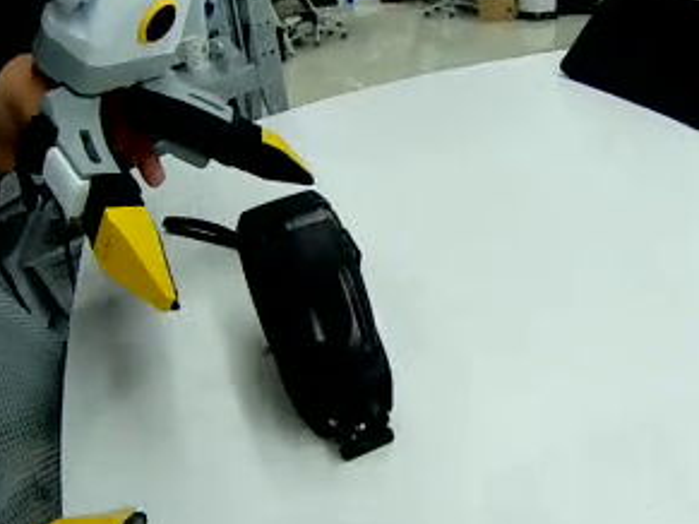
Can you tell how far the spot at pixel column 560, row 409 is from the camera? 0.200 metres
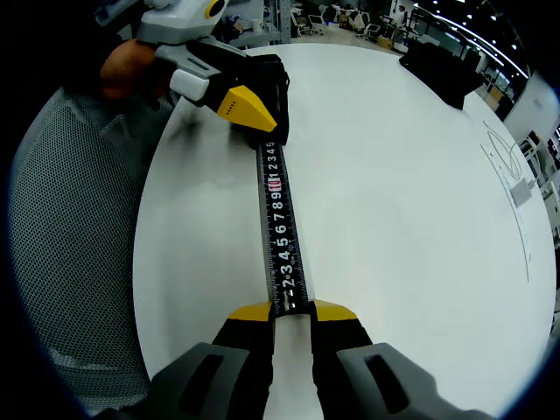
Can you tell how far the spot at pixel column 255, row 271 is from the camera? 0.135 metres
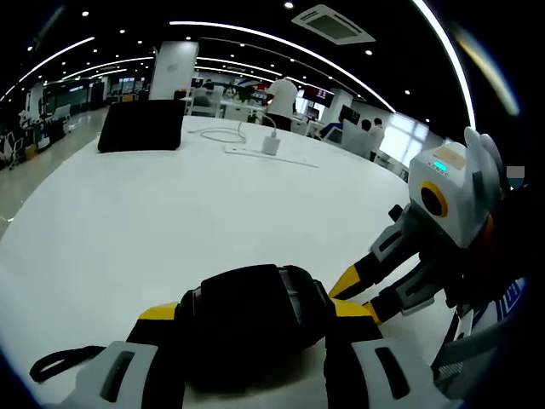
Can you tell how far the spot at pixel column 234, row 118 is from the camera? 2.831 metres
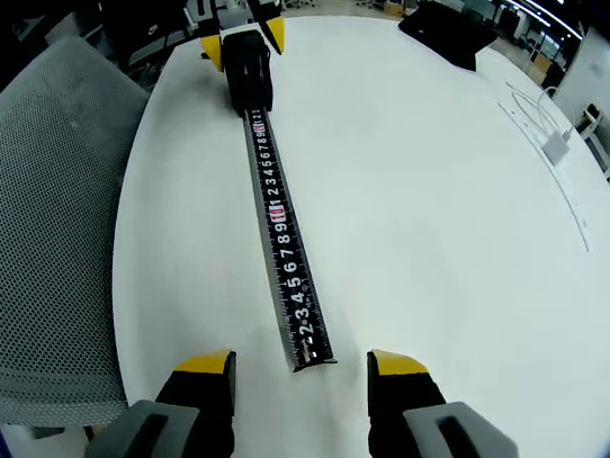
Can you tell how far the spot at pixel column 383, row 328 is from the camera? 0.141 metres
